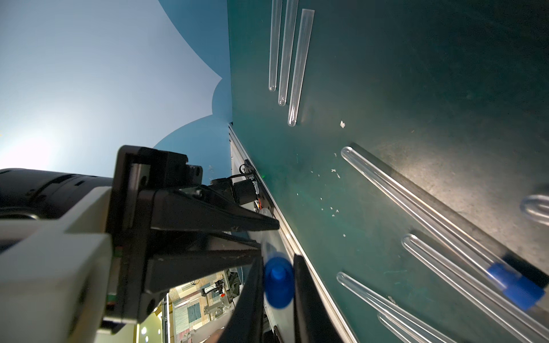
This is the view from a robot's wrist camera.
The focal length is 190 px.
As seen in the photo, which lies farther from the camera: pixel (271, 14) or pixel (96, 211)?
pixel (271, 14)

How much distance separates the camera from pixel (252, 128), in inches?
20 inches

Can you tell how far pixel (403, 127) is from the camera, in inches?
7 inches

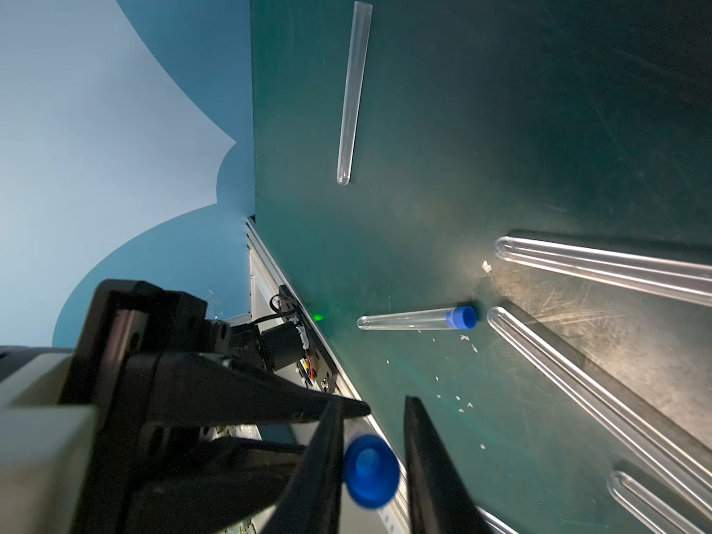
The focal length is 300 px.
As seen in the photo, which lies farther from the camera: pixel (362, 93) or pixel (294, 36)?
pixel (294, 36)

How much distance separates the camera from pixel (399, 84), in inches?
9 inches

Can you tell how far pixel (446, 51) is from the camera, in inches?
8 inches

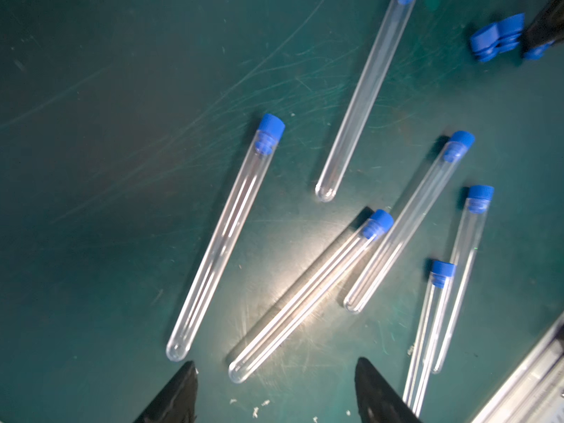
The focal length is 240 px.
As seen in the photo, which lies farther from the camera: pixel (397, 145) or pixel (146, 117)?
pixel (397, 145)

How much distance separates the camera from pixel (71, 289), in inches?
5 inches

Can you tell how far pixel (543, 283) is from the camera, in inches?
10 inches

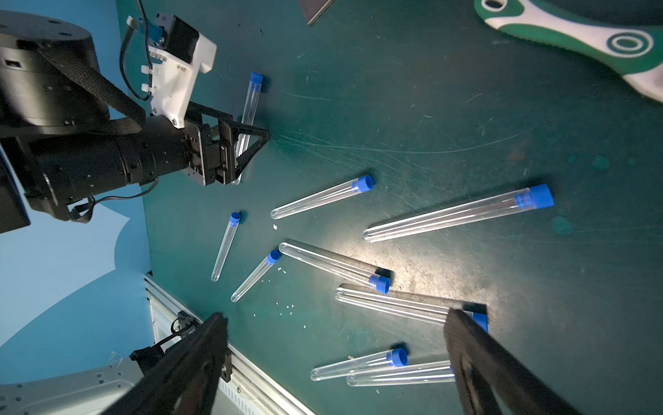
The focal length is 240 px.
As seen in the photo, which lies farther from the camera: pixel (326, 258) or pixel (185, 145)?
pixel (326, 258)

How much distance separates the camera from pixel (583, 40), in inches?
6 inches

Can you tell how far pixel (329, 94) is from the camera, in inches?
10 inches

